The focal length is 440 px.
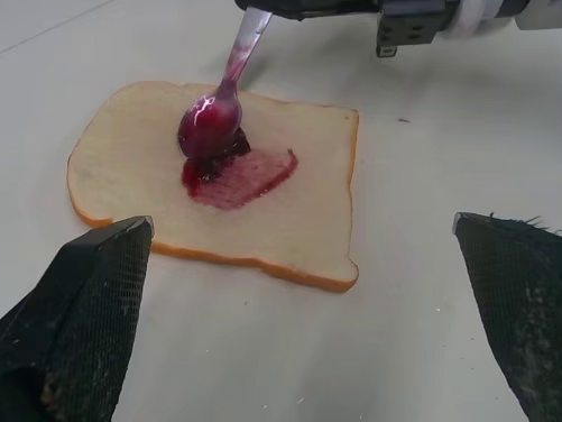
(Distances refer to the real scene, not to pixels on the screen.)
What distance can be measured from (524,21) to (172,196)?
0.628 ft

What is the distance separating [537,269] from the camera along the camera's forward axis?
0.244 ft

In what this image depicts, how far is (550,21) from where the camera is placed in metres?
0.210

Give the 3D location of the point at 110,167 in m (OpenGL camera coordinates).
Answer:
(-0.083, 0.021, -0.211)

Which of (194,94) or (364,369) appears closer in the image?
(364,369)

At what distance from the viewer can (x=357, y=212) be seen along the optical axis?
0.219 m

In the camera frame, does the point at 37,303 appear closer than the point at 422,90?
Yes

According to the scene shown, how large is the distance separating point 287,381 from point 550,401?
10.8cm

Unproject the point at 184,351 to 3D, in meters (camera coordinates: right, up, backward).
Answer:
(-0.037, -0.054, -0.169)

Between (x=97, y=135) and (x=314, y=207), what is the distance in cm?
11.8

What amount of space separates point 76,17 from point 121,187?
16.8 centimetres

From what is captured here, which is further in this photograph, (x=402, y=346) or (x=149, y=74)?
(x=149, y=74)

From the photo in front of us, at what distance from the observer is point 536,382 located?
75mm

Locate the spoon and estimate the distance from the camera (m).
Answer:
[229,82], 0.221 m

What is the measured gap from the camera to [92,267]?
70mm

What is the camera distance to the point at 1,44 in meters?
0.271

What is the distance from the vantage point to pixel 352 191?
226 mm

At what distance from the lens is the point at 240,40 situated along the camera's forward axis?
0.222m
